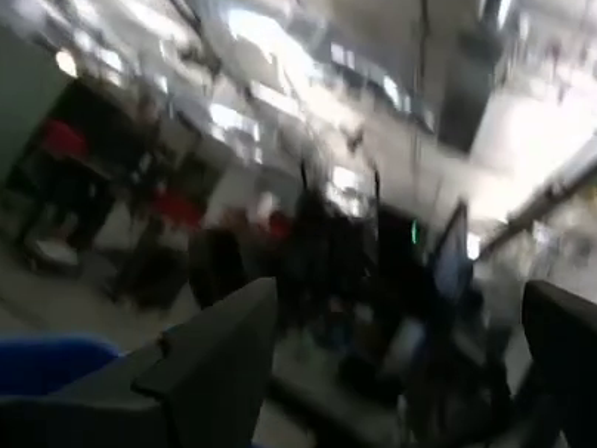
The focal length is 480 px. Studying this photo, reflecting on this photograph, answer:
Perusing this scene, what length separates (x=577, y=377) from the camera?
79 mm

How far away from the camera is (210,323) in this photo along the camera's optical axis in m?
0.083

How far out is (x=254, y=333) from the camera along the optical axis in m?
0.090

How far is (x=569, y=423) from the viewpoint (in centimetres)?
8.2

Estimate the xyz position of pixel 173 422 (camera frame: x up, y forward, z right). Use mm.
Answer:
(-24, 61, -15)

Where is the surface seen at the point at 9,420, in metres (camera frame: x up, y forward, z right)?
(-0.014, 0.038, -0.021)

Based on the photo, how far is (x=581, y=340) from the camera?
0.077 m

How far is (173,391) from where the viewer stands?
0.203 feet

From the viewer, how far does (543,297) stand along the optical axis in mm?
92

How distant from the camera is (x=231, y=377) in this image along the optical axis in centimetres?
7.9

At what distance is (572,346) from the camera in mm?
80
